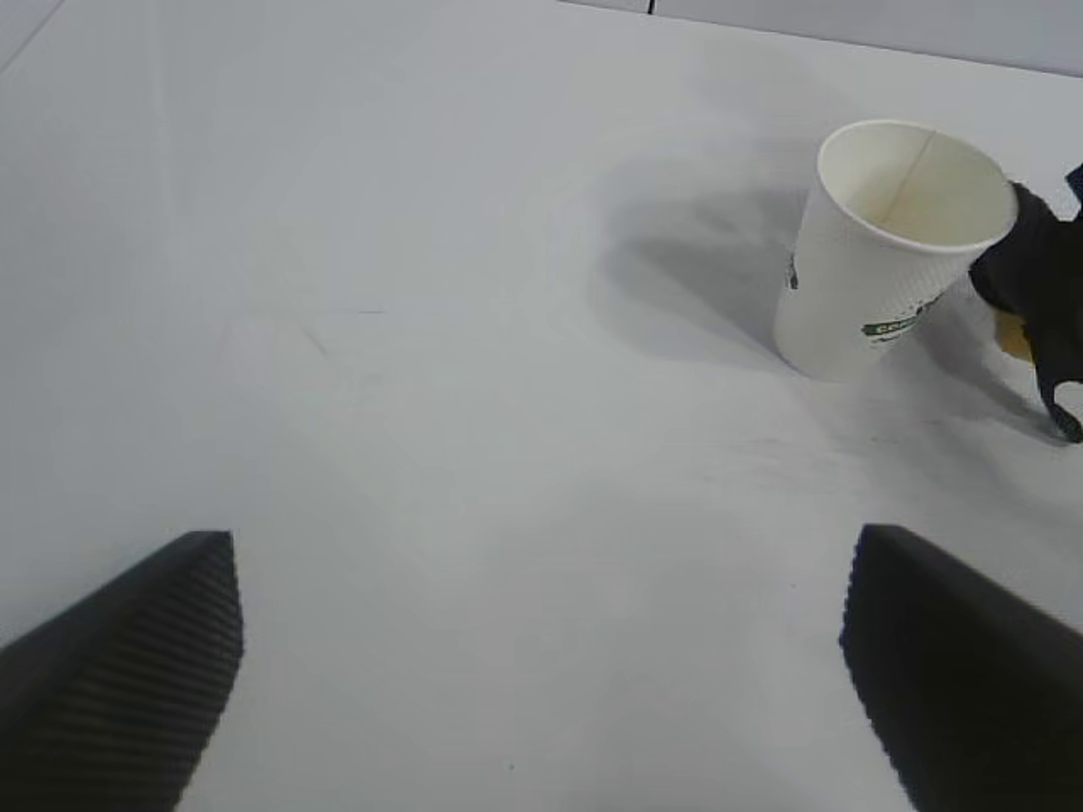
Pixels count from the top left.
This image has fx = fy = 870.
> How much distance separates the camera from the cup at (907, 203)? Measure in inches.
17.8 inches
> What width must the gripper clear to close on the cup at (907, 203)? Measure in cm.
7.8 centimeters
